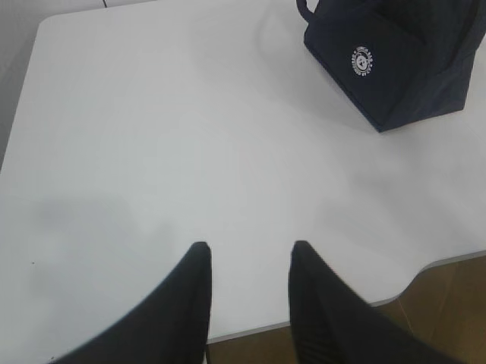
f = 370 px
Please estimate how far the bag near (399, 56) lies ahead of the gripper tips along its pointing axis. Reply in plain English.
Answer: 0.30 m more.
How far above or below the gripper's pointing line is the white round logo near (361, 60) in the wrist camera image? Reply in plain English.
Answer: Roughly 0.04 m up.
Report the bag near (399, 56)'s offset above or below the gripper's aim line in the end effector's frame. Reply in plain English.
Answer: A correction of 0.04 m up.
